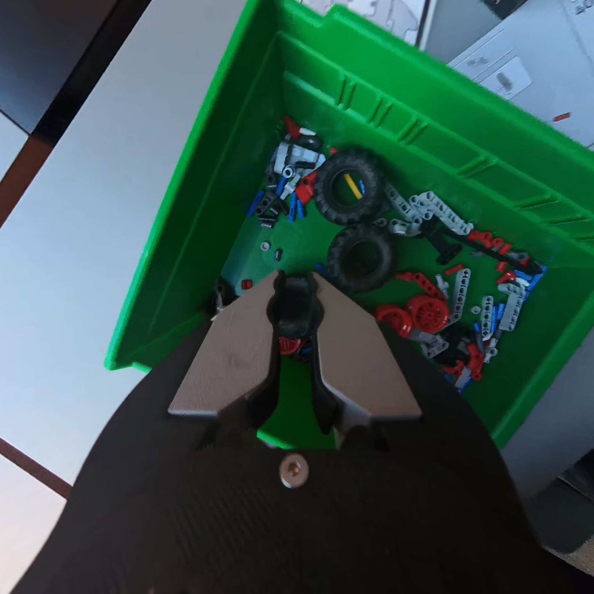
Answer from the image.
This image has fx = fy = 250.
Operator: i need the depth for the small black tyre near <294, 305>
(Unit: millimetres)
Robot: 183
Operator: How far off is the green bin near <205, 180> from whoever took this picture? (Unit: millimetres)
Robot: 141
Operator: Give me the range from the camera to the spot at <38, 497>. (Unit: millimetres)
Robot: 271
Operator: How far does the small black tyre near <294, 305> sit from the green bin near <205, 180>? (Unit: millimetres)
Robot: 97
Operator: Camera distance of the spot at <100, 264>? (Unit: millimetres)
Robot: 231
Operator: How far is it from the spot at <18, 287> over to the spot at <38, 497>? (Unit: millimetres)
Robot: 230
Operator: Say which is nearer to the lens: the spot at <333, 200> or the spot at <217, 429>.
Robot: spot at <217, 429>
